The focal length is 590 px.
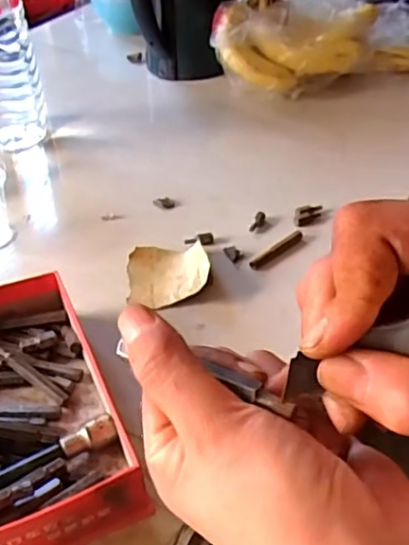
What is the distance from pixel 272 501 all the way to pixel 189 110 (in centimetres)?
71.7

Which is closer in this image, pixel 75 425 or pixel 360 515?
pixel 360 515

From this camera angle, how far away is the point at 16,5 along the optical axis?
65.4 cm

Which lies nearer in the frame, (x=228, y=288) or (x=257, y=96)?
(x=228, y=288)

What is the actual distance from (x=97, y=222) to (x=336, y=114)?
0.37 meters

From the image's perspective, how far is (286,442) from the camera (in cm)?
19.0

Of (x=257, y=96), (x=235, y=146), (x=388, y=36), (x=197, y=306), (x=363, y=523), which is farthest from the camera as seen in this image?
(x=388, y=36)

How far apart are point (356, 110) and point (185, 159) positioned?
0.26 metres

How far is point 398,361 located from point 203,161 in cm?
56.9

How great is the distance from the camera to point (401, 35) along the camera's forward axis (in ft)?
3.07

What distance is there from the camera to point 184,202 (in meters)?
0.65

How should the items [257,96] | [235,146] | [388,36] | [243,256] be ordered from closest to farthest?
[243,256] → [235,146] → [257,96] → [388,36]

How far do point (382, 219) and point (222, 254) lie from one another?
40.6 cm

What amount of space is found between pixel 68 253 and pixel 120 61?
539 millimetres

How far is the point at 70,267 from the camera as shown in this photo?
569 millimetres

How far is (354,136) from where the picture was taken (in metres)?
0.75

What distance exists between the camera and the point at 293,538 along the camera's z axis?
0.17 meters

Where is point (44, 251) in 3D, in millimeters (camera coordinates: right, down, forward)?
(-165, -22, 591)

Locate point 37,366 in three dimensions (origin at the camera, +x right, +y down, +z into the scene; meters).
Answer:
(-0.132, 0.074, 0.455)

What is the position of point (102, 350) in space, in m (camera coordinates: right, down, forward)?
(-0.085, 0.065, 0.481)

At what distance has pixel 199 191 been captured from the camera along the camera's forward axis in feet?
2.19

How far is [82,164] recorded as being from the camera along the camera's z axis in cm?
71.8

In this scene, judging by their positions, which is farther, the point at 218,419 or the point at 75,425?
the point at 75,425
